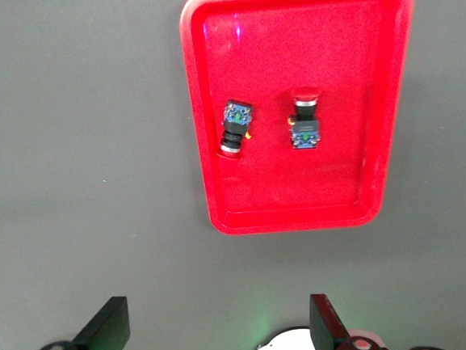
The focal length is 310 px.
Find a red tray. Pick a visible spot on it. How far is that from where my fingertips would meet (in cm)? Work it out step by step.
Where the fingertips would meet: at (220, 315), depth ≈ 16.4 cm
Red tray: at (250, 50), depth ≈ 39.4 cm
Ahead = object depth − fingertip depth = 39.4 − 16.4 = 23.0 cm
Right of the fingertips ≈ 2.4 cm
Down from the fingertips ≈ -24.8 cm
Distance = √(ahead² + right² + down²) = √(23.0² + 2.4² + (-24.8)²) = 33.9 cm
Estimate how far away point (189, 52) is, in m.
0.372
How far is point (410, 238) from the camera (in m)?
0.543
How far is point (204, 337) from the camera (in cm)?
67.6
